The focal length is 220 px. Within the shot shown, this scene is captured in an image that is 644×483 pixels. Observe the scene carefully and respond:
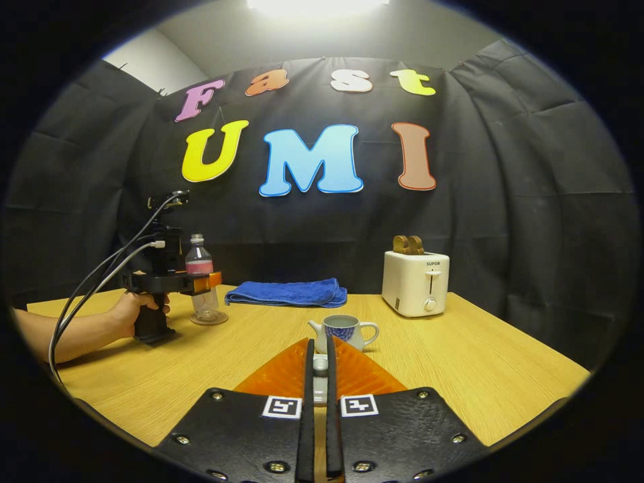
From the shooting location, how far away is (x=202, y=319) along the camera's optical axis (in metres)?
0.398

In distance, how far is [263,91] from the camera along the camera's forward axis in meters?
0.736

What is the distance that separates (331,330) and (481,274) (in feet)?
2.133

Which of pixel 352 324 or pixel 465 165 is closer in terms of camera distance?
pixel 352 324

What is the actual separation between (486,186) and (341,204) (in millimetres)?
568

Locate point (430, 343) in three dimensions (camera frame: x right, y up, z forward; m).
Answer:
(0.204, -0.215, 0.322)

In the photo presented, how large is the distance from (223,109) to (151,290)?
95.8 cm

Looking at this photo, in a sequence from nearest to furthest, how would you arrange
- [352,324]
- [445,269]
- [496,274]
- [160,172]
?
1. [352,324]
2. [445,269]
3. [496,274]
4. [160,172]

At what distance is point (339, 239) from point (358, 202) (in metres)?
0.155

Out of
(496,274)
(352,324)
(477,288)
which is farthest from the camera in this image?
(477,288)

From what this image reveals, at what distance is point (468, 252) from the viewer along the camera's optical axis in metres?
0.652

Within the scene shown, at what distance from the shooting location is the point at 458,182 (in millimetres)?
666

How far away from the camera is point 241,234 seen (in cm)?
72.3

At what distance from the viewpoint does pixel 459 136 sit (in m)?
0.661

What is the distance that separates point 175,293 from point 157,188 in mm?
543

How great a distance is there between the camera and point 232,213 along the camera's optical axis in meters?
0.723

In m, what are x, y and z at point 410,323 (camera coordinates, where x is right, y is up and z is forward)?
(0.206, -0.212, 0.433)

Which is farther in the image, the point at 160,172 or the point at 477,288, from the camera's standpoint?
the point at 160,172

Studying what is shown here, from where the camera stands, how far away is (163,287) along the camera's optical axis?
0.242m

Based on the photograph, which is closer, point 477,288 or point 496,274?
point 496,274

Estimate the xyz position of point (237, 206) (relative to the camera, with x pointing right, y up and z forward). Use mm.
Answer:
(-304, 145, 721)

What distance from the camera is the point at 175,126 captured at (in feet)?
2.419

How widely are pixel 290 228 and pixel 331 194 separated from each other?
188 millimetres
